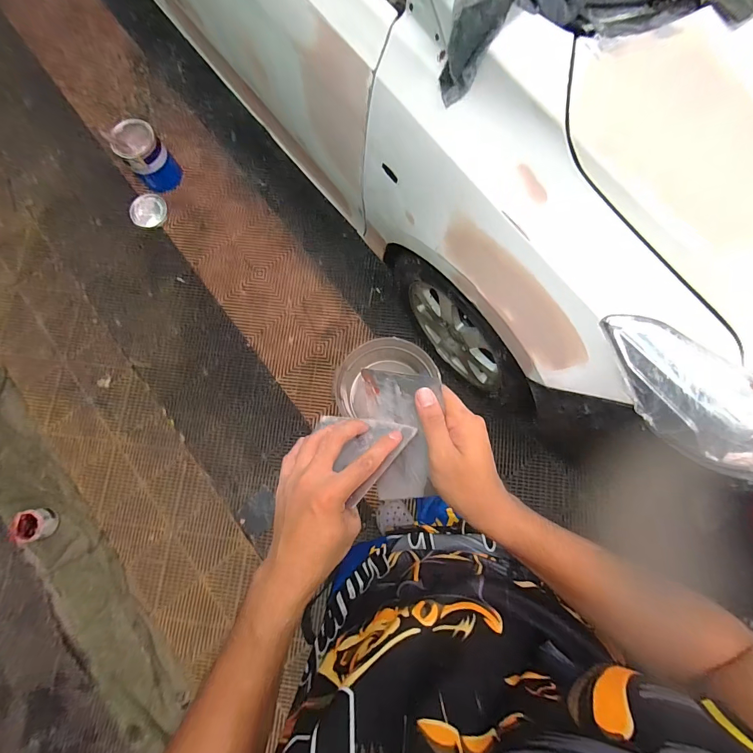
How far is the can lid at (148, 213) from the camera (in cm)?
157.5
